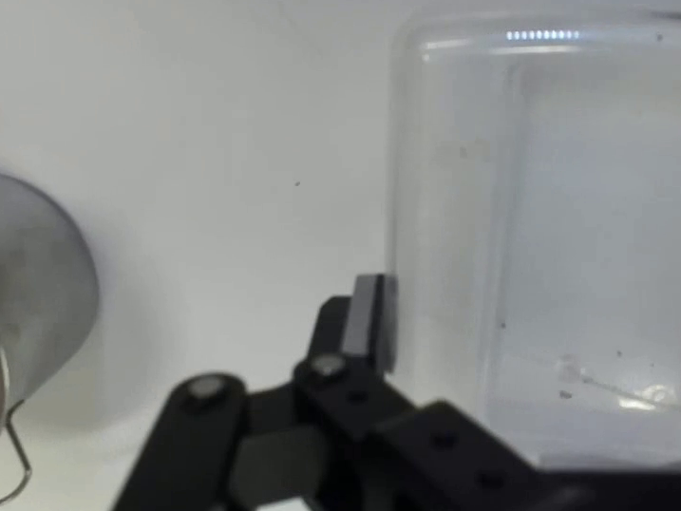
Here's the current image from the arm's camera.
please estimate depth for the surface at column 304, row 483
Answer:
119 millimeters
Less than 400 millimeters between the lens and the surface at column 353, row 217?
Answer:
yes
Determine whether the surface at column 482, row 442 is positioned at a distance of less than 200 millimeters from the camera.
Answer:
yes
